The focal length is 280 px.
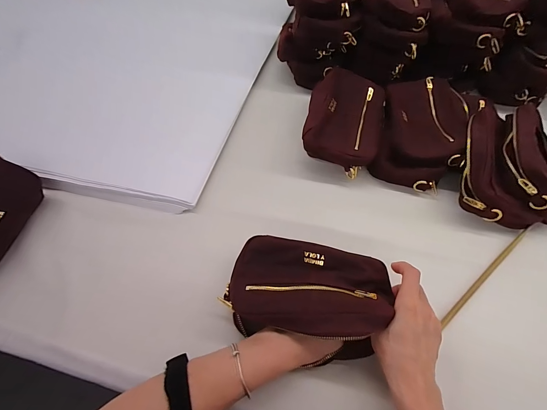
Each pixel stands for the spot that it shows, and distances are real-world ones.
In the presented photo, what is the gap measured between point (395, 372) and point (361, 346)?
0.159 feet

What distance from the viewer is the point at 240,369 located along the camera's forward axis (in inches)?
11.10

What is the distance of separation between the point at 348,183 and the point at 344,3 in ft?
1.126

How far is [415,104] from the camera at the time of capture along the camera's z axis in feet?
1.679

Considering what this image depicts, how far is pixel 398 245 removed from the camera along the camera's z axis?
482 millimetres

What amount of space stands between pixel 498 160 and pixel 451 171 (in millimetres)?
72

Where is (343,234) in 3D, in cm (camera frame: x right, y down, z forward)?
(13.0, 5.4, 51.3)

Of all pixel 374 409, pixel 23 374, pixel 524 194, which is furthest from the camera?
pixel 23 374

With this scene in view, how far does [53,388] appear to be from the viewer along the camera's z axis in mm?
1085

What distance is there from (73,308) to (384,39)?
71.0 centimetres

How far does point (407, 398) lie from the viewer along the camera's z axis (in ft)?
0.889

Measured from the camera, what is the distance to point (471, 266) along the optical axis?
1.424 feet

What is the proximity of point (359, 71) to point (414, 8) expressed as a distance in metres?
0.147

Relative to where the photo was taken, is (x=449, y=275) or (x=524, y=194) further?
(x=449, y=275)

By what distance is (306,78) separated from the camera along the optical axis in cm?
66.3

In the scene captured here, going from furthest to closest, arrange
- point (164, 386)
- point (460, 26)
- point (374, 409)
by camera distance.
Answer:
point (460, 26) → point (374, 409) → point (164, 386)

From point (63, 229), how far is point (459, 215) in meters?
0.649

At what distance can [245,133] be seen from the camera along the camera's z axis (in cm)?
57.1

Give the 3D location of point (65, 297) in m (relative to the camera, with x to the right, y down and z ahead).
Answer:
(-0.283, 0.125, 0.392)

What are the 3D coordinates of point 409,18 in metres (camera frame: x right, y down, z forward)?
(0.257, -0.352, 0.510)

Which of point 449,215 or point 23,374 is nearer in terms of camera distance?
point 449,215

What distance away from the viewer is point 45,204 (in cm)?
48.4

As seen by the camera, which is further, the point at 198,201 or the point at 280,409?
the point at 198,201
